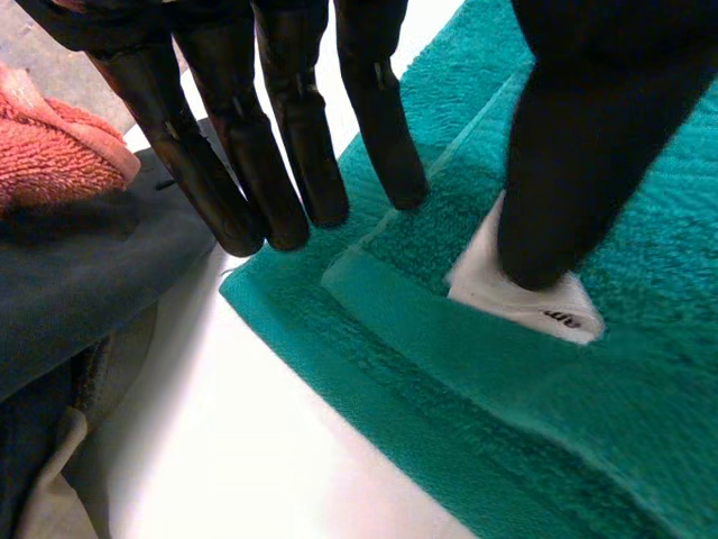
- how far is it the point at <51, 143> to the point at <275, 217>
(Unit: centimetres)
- Looks like 9.5 cm.
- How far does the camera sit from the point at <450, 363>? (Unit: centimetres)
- About 12.4 cm from the camera.
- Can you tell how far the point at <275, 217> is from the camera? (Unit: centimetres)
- Around 12.5 cm.
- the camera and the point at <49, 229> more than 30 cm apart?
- No.
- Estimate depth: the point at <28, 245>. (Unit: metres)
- 0.164 m.
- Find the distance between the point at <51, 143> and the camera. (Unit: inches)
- That's 6.1 in.
